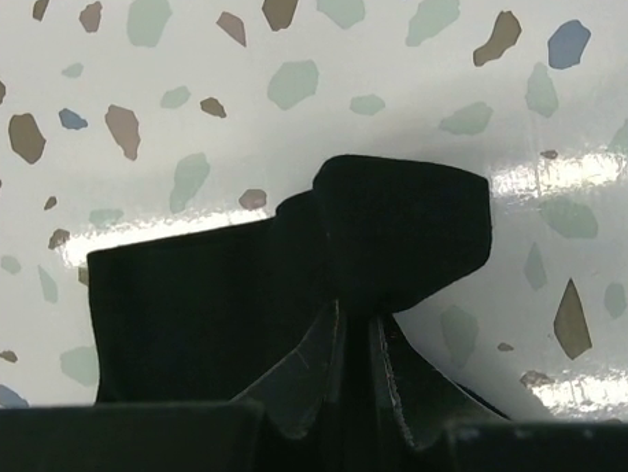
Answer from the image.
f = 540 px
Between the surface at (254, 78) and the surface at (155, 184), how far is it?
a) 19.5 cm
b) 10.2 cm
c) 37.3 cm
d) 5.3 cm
d
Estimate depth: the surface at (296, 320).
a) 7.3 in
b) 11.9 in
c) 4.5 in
a
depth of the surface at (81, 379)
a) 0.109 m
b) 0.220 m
b
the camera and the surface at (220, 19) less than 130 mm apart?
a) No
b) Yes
a
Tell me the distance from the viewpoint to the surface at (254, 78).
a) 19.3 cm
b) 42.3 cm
a
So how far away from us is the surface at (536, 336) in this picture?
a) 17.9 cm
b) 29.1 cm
a
